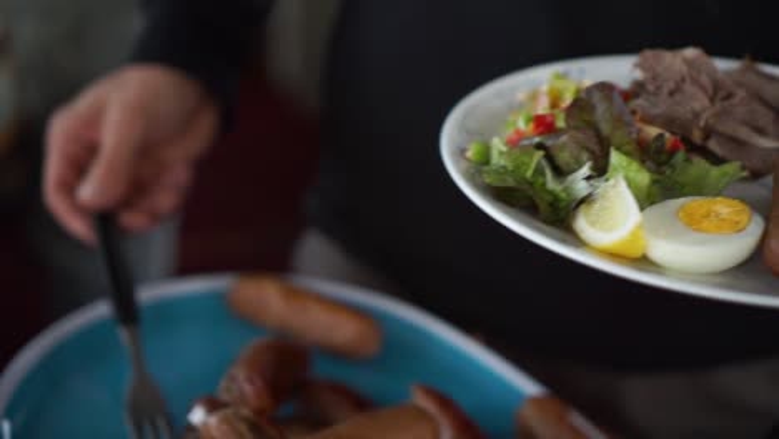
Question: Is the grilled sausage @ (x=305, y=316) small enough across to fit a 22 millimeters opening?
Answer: no

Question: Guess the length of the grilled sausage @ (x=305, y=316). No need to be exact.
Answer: The estimate for the length of the grilled sausage @ (x=305, y=316) is 106 millimeters.

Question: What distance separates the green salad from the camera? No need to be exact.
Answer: The distance between the lens and the green salad is 598 millimeters.

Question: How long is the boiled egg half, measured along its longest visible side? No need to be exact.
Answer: In the real world, the longest dimension of the boiled egg half is about 51 millimeters.

